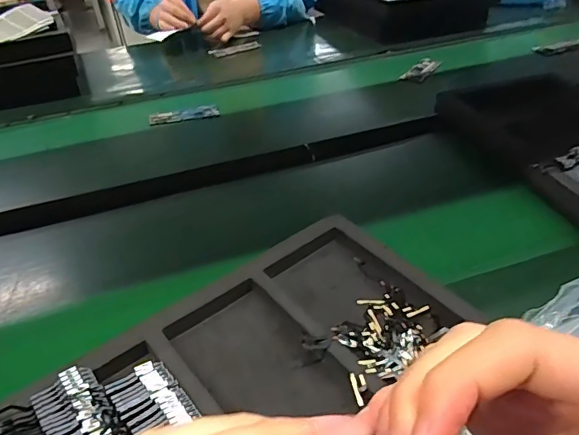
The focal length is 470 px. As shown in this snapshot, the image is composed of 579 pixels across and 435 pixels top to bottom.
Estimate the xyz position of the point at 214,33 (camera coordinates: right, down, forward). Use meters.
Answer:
(-0.181, -0.423, 1.135)

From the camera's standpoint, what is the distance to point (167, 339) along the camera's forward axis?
0.407 metres

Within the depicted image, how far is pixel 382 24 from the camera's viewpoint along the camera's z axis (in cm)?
114.0

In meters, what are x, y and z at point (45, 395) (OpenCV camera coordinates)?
(-0.193, 0.142, 0.349)

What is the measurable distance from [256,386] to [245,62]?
1.047m

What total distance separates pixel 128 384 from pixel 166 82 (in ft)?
3.776

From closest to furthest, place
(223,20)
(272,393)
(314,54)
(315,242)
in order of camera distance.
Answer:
(272,393) → (315,242) → (223,20) → (314,54)

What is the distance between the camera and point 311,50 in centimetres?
133.9

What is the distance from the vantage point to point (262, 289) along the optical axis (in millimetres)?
455

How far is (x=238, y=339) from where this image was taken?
424mm

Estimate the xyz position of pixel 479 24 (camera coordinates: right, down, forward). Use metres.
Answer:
(0.452, -0.454, 1.186)

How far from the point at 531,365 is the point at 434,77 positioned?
952 millimetres

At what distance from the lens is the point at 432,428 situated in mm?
109

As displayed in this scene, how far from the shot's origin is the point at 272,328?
16.89 inches

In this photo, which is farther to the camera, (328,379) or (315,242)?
(315,242)

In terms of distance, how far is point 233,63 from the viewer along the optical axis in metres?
1.276

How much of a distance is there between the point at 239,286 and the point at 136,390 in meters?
0.145

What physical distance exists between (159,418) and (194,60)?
106.7cm

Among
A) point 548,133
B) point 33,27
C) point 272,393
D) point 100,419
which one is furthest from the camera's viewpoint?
point 33,27

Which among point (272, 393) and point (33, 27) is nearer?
point (272, 393)

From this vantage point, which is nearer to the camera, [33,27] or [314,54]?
[33,27]

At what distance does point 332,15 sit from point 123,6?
592mm

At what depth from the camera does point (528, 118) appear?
0.751 meters
